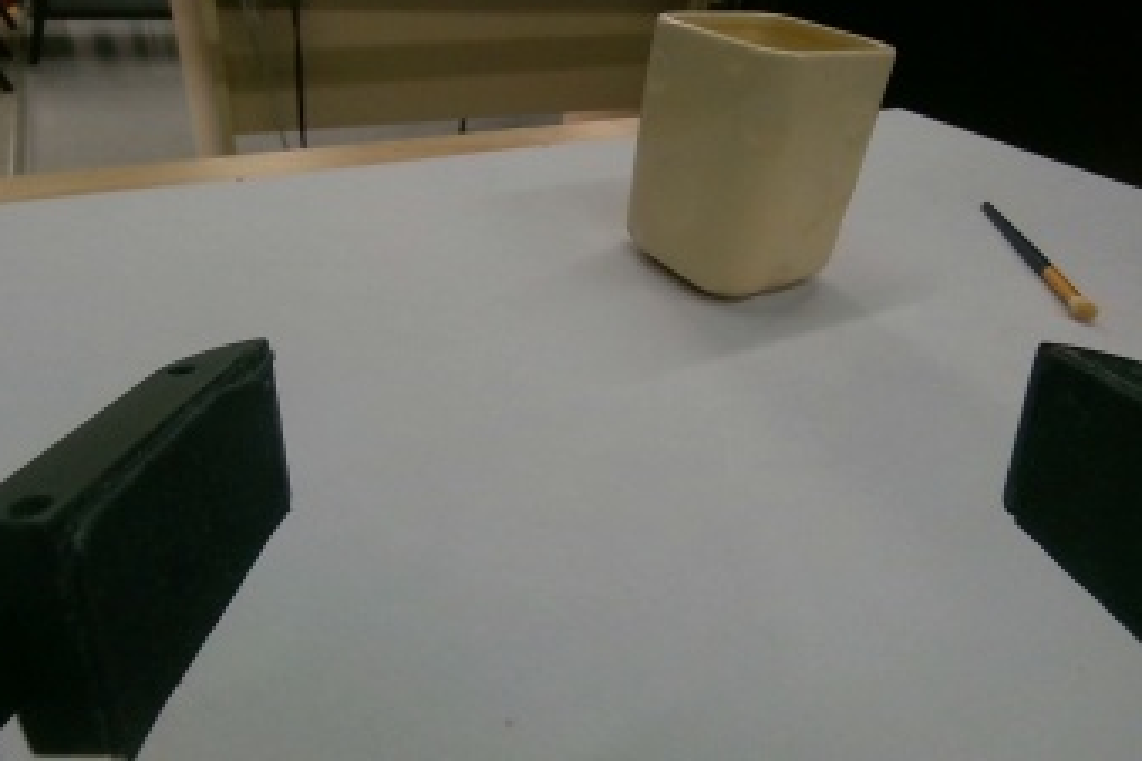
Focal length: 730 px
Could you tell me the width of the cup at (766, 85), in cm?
approximately 9.8 centimeters
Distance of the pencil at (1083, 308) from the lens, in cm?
approximately 35.5 centimeters
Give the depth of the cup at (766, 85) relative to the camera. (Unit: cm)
approximately 28.1 centimeters
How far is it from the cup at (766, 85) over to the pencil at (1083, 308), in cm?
approximately 20.6 centimeters
